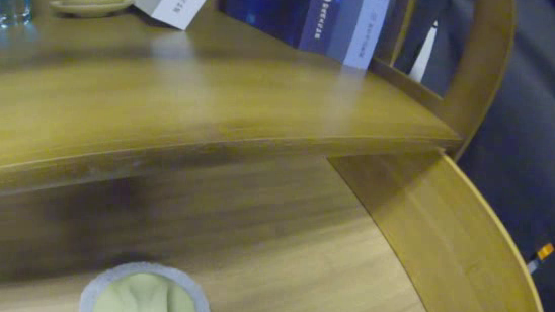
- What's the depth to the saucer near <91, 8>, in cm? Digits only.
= 24.6
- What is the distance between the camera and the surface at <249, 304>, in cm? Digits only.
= 18.4
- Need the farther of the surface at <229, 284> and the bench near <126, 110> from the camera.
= surface at <229, 284>
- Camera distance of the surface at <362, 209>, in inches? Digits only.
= 12.1
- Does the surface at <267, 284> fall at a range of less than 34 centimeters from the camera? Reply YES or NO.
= YES
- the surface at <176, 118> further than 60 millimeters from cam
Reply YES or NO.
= YES
